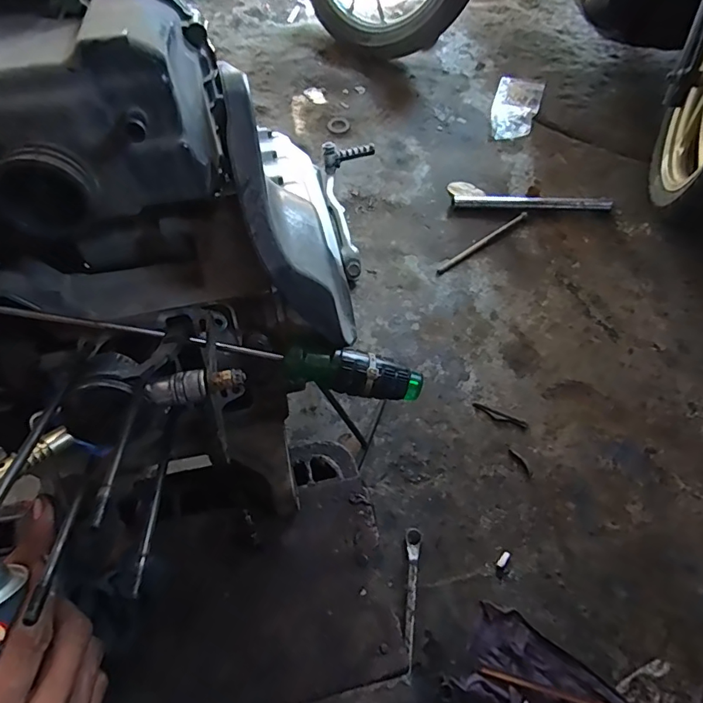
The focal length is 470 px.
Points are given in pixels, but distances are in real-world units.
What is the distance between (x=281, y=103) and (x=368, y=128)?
0.24m

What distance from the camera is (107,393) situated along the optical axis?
280 mm

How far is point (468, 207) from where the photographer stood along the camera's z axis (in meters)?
0.99

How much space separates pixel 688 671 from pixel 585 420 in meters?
0.34

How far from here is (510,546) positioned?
2.192 ft

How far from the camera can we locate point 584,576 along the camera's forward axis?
641 mm

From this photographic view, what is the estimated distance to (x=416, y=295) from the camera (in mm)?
893

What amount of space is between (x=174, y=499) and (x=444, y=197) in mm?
837

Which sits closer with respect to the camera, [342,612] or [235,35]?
[342,612]

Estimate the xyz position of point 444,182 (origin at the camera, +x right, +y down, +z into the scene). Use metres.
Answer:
(0.209, -0.377, 1.044)

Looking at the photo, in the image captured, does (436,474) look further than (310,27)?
No

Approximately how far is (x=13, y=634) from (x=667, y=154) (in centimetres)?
126.7

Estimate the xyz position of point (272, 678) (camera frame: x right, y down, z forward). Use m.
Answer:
(-0.058, 0.239, 0.342)

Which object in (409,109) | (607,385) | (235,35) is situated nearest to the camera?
(607,385)

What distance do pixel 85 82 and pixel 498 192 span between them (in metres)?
0.93

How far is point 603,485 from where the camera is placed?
0.72 metres

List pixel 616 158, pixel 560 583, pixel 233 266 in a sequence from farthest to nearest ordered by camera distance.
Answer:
pixel 616 158 > pixel 560 583 > pixel 233 266

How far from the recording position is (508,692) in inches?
22.10

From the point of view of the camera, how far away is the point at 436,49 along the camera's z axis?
1281mm

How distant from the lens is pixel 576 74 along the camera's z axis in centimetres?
121.0

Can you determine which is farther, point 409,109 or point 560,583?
point 409,109

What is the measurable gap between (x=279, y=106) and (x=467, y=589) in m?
1.13

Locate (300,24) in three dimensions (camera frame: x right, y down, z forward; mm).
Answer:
(-150, -960, 1370)
